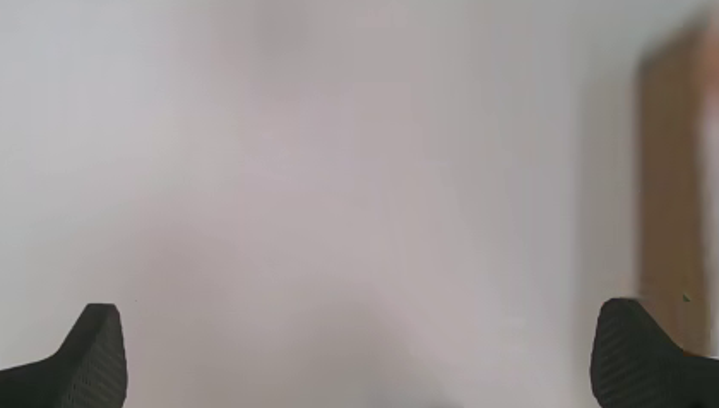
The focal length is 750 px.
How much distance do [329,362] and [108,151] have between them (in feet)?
0.485

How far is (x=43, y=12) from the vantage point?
368 mm

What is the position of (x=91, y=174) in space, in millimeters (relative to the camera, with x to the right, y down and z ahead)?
(-127, -14, 349)

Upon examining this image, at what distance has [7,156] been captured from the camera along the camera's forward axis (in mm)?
335

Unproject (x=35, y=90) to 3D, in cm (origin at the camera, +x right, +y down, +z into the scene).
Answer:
(-15.4, -5.4, 35.2)

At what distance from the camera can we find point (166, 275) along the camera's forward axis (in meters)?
0.345

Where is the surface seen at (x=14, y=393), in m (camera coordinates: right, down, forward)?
(-0.052, 0.029, 0.108)

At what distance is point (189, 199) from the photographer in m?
0.364

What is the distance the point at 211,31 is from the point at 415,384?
21.4cm

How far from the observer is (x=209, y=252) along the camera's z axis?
358 millimetres

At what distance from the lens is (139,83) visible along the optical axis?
375mm

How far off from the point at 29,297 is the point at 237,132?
0.433 ft

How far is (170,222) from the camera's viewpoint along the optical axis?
0.356 metres

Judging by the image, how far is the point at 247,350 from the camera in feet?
1.144

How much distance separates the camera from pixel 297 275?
1.222 ft

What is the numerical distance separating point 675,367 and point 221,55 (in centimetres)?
32.3
